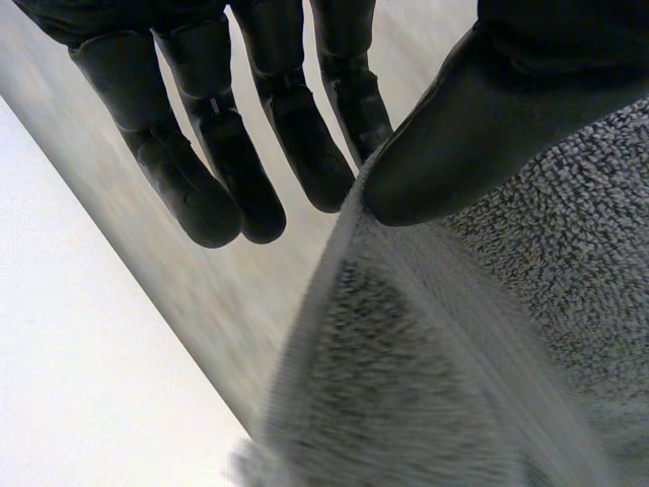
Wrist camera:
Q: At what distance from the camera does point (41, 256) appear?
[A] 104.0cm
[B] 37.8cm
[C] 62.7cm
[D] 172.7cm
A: [C]
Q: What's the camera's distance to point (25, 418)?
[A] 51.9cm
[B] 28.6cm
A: [A]
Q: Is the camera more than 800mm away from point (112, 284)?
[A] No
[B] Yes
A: [A]
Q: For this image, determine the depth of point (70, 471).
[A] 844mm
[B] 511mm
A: [B]
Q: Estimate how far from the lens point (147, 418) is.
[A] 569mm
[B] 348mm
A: [A]
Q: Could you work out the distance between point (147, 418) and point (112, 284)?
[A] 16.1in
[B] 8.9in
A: [B]
